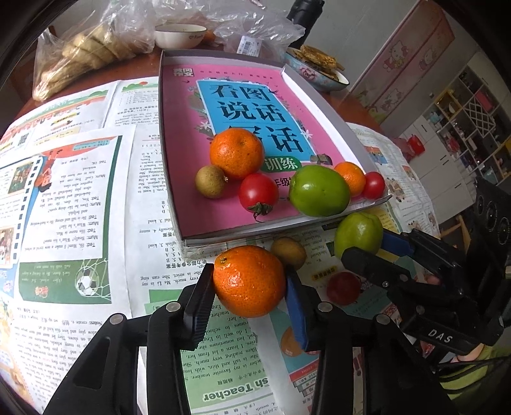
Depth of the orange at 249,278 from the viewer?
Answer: 9.6 cm
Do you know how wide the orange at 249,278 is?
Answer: 3.9 cm
